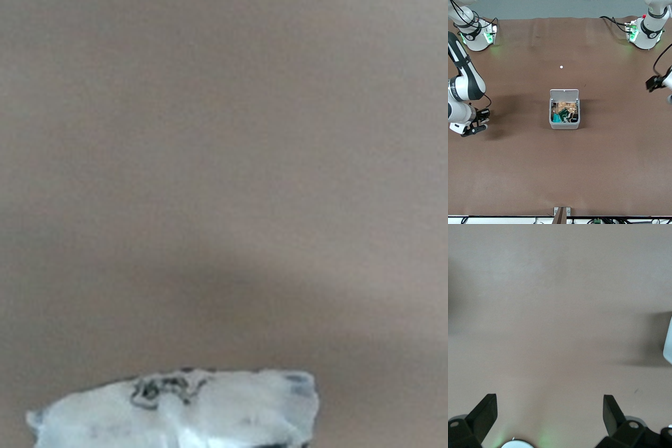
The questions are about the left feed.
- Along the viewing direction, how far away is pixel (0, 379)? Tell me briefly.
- The estimated depth of pixel (0, 379) from the camera is 20.1 centimeters.
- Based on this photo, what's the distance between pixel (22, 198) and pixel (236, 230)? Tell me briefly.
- The vector from pixel (22, 198) to pixel (236, 230) has a length of 4.8 centimeters.
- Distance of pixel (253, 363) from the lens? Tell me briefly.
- Pixel (253, 363) is at a depth of 18.9 centimeters.
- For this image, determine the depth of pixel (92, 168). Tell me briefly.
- The depth of pixel (92, 168) is 17.9 centimeters.
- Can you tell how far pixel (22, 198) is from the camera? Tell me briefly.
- Pixel (22, 198) sits 18.4 centimeters from the camera.
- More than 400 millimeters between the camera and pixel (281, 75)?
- no
